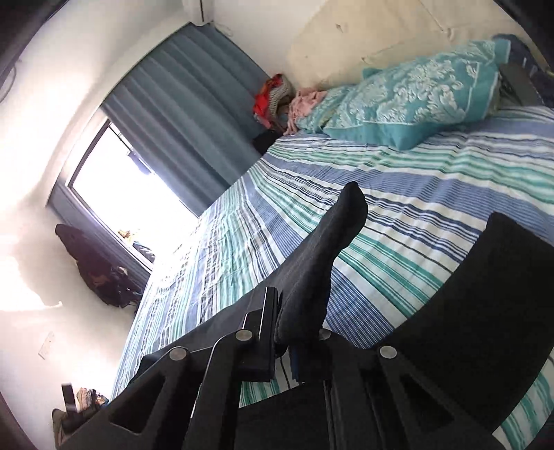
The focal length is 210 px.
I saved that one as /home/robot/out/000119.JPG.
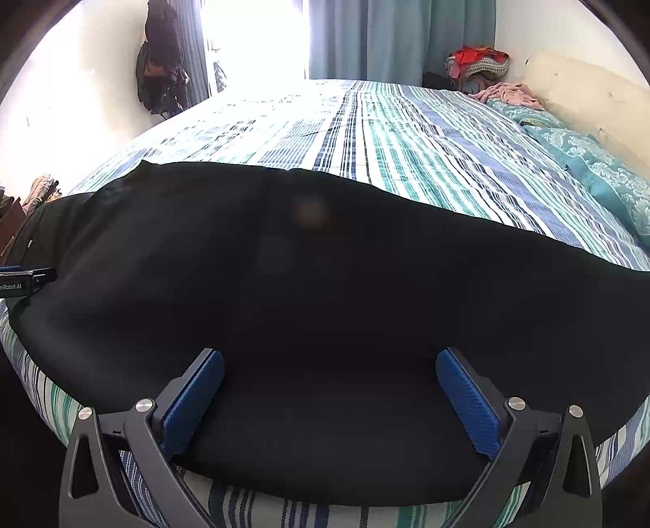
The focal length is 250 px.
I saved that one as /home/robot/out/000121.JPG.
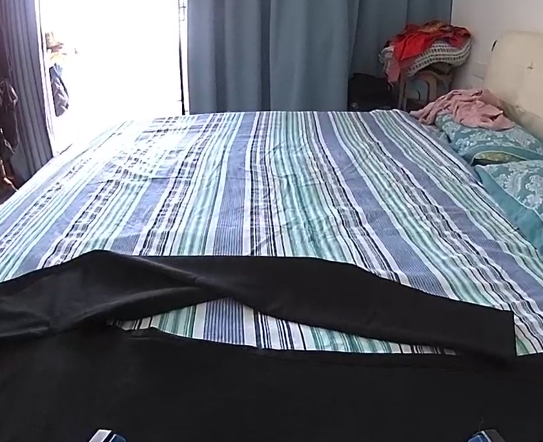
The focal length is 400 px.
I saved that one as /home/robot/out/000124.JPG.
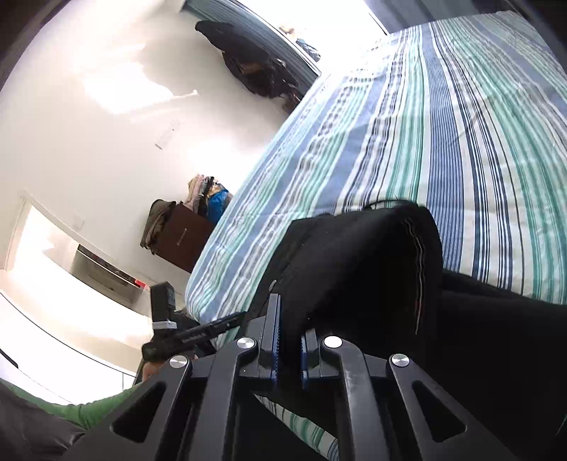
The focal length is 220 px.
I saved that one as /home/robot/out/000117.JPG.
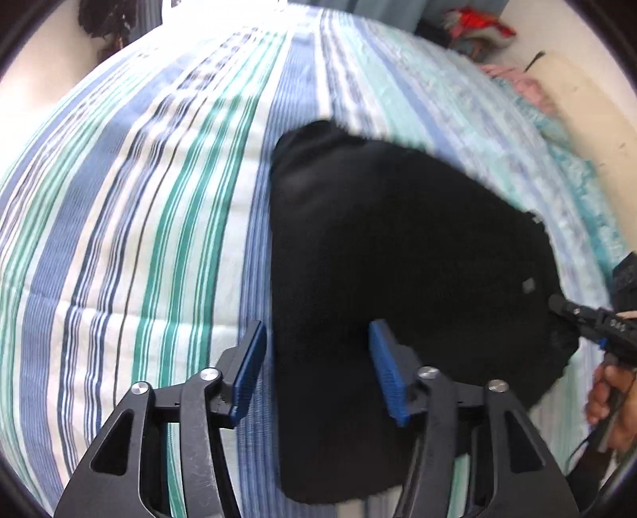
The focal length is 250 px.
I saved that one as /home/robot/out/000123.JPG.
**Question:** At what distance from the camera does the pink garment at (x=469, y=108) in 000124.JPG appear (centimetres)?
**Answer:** I'd say 147.4cm.

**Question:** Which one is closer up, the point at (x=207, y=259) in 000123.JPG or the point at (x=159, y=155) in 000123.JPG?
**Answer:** The closer one is the point at (x=207, y=259) in 000123.JPG.

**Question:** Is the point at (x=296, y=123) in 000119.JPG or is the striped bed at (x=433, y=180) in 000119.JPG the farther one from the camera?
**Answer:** It would be the point at (x=296, y=123) in 000119.JPG.

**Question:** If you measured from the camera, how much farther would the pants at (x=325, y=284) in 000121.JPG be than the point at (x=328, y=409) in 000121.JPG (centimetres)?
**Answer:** It's 3.4cm deeper.

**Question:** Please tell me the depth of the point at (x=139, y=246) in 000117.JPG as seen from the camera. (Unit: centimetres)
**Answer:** Approximately 156.7cm.

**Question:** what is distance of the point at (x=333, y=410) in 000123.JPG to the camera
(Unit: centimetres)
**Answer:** It's roughly 11.2cm from the lens.

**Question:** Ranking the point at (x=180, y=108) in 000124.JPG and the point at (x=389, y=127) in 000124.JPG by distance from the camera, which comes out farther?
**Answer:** The point at (x=180, y=108) in 000124.JPG lies farther out.

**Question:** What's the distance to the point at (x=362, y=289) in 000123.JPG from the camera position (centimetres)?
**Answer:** The camera is 12.9cm from the point at (x=362, y=289) in 000123.JPG.

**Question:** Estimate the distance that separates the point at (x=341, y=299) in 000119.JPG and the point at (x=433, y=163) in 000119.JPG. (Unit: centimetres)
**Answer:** Straight line: 27.3cm.

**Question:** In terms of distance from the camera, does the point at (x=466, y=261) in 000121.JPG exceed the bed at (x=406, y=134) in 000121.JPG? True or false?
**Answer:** false

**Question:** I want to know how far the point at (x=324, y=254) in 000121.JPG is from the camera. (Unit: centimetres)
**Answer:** Approximately 13.9cm.

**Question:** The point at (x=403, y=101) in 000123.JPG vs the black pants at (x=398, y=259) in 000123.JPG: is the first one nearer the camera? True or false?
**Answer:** false

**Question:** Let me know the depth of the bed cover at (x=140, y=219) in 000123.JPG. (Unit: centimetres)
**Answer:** Maybe 15.4cm.

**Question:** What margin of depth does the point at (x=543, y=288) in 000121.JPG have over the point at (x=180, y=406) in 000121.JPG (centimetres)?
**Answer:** The gap is 5.4cm.

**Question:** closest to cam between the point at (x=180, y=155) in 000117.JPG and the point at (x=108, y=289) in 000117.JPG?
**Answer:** The point at (x=180, y=155) in 000117.JPG is closer.

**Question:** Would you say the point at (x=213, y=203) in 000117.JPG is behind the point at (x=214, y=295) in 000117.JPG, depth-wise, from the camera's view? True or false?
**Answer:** true

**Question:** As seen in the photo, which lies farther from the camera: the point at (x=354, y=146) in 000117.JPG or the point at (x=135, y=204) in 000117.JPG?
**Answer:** The point at (x=135, y=204) in 000117.JPG lies farther out.

